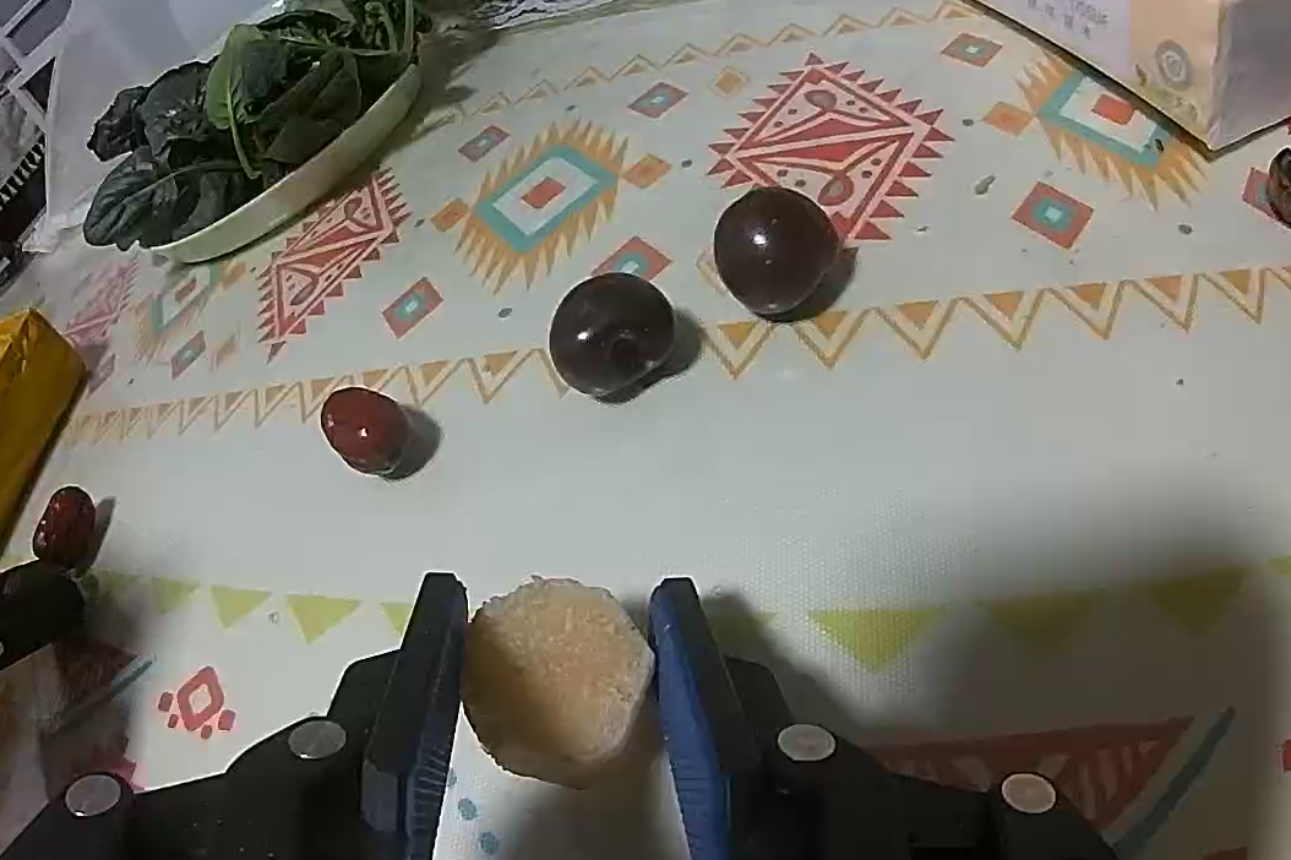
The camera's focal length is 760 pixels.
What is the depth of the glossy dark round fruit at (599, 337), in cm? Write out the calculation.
Real span ≈ 2.8 cm
Edges: (553, 361), (668, 303)
Span in the image = sqrt((668 - 553)^2 + (361 - 303)^2) = 129 px
Depth = focal length * real span / span in the image = 760 * 2.8 / 129 = 16.5 cm
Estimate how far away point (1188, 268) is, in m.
0.125
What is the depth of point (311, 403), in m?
0.220
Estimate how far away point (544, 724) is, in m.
0.105
